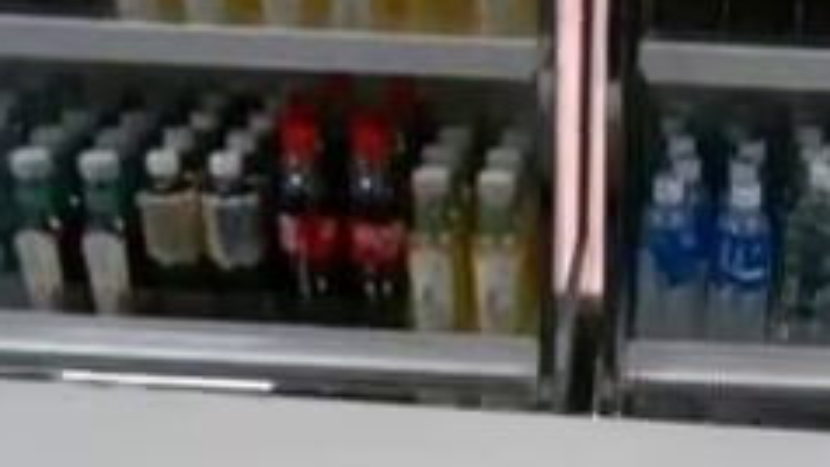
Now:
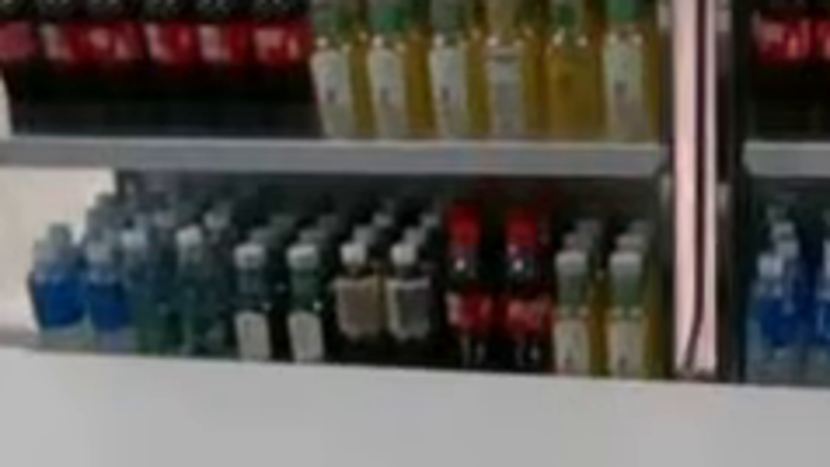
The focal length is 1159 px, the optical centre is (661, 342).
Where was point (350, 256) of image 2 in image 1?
[158, 165]
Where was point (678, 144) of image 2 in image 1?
[560, 41]
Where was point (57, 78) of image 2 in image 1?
out of view
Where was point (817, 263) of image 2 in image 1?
[722, 187]
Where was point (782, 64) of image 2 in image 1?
out of view
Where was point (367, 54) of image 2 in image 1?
out of view
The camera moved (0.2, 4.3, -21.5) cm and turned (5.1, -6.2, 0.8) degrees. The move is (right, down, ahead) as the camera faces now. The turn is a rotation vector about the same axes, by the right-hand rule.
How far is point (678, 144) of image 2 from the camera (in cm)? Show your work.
In image 1: (560, 41)
Lens distortion: small
Without the rotation = (560, 41) rotated by (-5.1, 6.2, -0.8) degrees = (683, 150)
Disparity in y = 150 − 144 = 6 px, too small to triangulate
Depth by eye ≈ 129.0 cm
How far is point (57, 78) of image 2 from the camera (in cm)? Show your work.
In image 1: out of view, so can't triangulate
Depth by eye ≈ 147.9 cm
